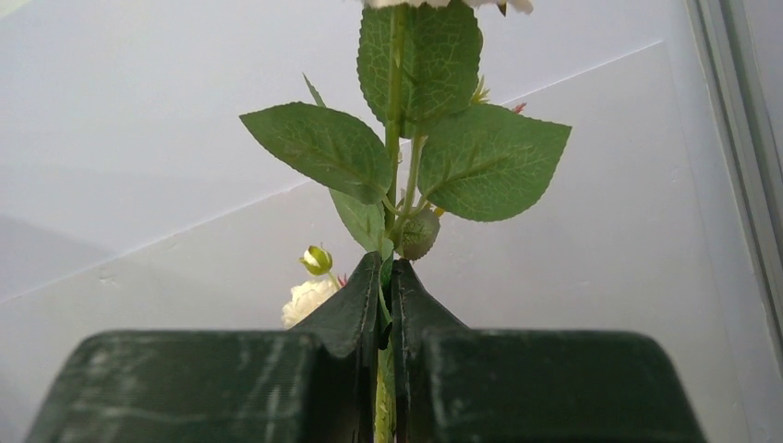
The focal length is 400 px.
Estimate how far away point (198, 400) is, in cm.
3.1
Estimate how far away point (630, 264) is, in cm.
49.3
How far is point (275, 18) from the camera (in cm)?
48.6
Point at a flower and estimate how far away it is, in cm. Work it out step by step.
Position in the image: (314, 291)
Edges: (282, 317), (327, 279)
Apparent span = √((327 − 282)² + (317 − 279)²) = 59 px
True span ≈ 5.5 cm
Depth = focal length × true span / apparent span = 400 × 5.5 / 59 = 37.3 cm
